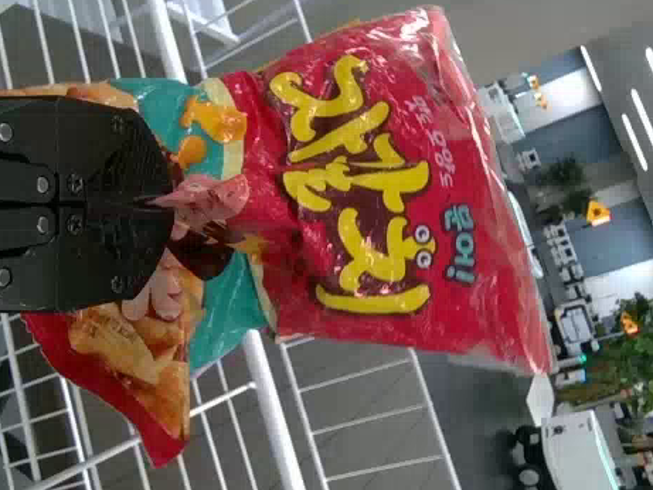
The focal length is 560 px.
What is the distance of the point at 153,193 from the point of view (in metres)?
0.18

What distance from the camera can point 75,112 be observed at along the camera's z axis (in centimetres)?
14.8

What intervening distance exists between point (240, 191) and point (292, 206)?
0.061 ft

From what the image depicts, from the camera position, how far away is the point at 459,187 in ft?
0.69

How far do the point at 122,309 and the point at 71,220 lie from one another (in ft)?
0.20

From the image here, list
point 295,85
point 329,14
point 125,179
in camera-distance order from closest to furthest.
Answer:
point 125,179
point 295,85
point 329,14

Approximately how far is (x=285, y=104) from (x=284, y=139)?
0.053ft

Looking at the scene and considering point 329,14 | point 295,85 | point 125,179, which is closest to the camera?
point 125,179

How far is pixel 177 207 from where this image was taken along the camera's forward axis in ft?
0.64

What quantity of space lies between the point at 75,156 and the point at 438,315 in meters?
0.13

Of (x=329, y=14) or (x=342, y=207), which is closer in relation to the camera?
(x=342, y=207)

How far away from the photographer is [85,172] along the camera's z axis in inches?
6.01

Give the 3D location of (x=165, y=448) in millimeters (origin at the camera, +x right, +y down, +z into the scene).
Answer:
(-57, 72, 207)

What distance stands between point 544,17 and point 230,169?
1.61 meters

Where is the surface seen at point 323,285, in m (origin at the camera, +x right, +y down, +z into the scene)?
(-0.001, 0.014, 0.203)

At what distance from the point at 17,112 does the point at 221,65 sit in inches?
62.21

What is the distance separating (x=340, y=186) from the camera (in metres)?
0.20

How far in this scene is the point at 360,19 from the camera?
4.599 ft

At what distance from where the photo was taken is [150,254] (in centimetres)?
18.0

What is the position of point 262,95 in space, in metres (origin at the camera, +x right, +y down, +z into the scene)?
(-0.027, -0.064, 0.237)

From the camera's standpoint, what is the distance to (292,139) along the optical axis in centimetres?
22.3

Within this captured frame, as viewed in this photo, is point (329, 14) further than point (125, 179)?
Yes
